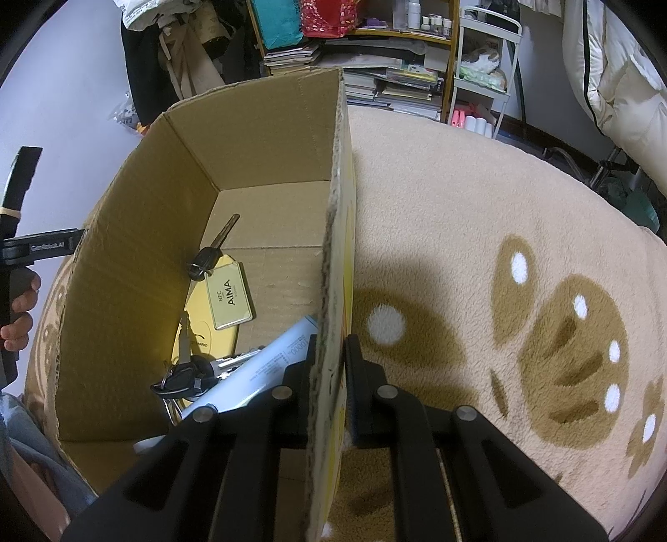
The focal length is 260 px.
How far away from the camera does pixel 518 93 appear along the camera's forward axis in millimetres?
662

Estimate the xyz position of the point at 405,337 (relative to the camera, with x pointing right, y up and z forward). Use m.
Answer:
(0.047, -0.040, 0.162)

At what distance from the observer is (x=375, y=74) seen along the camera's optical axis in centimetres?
69.3

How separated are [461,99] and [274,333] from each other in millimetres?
1095

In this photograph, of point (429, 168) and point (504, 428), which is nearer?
point (504, 428)

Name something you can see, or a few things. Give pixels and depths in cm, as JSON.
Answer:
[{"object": "cardboard box", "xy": [259, 138], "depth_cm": 17.6}]

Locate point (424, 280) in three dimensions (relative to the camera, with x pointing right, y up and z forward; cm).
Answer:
(6.5, -0.3, 17.8)

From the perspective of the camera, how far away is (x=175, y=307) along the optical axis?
0.177m

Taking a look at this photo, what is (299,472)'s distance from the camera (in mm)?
128

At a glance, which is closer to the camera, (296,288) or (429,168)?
(296,288)

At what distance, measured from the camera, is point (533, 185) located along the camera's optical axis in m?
0.210

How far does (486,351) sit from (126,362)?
24.2 centimetres

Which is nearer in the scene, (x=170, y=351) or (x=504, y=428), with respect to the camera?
(x=504, y=428)

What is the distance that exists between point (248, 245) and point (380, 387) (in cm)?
16.2

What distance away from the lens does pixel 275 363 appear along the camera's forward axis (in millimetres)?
134

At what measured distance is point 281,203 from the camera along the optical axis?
0.216 meters

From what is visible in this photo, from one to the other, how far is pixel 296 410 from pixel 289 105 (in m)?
0.178

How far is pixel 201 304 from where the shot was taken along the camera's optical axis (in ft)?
0.593
